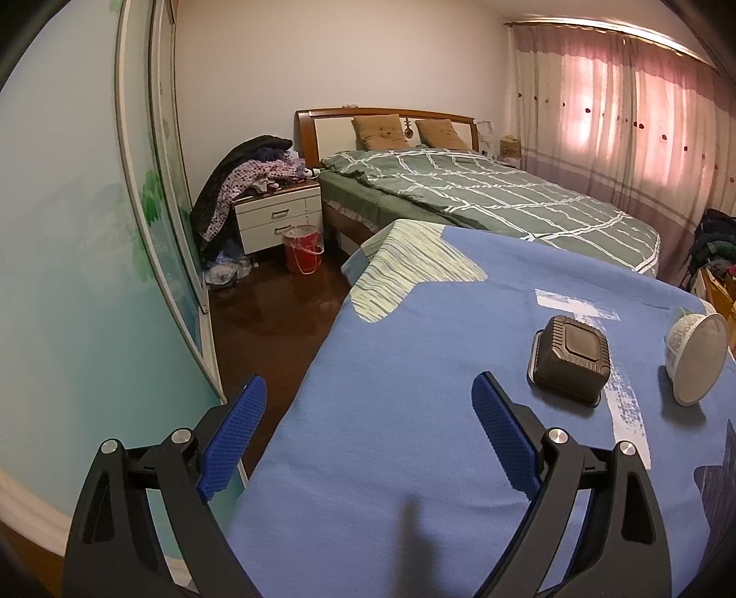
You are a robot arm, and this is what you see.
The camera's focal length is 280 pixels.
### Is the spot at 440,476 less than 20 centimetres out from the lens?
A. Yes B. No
A

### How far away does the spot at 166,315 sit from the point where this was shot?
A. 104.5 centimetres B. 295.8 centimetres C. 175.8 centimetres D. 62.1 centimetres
D

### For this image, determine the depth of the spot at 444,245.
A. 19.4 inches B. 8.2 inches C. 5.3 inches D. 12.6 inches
D

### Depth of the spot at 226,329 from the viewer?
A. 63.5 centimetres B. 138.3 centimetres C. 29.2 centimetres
B

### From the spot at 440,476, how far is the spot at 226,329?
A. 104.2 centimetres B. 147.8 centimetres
B

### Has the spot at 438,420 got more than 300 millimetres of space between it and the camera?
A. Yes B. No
B

